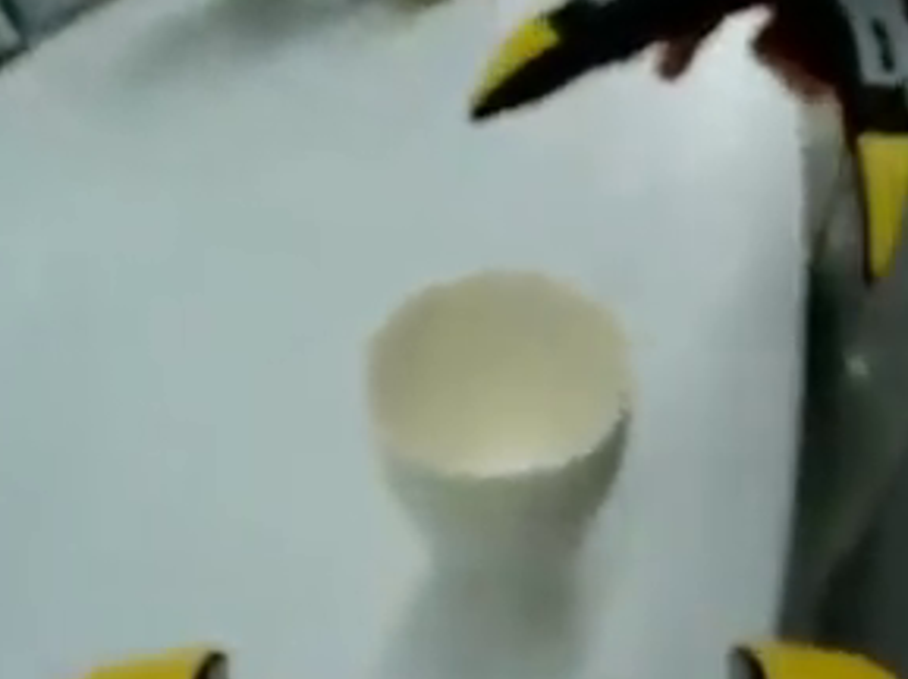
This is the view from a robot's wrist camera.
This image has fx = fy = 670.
How wide is the white paper cup at x=501, y=369 from the gripper's point of view, in millimetres?
=> 66 millimeters
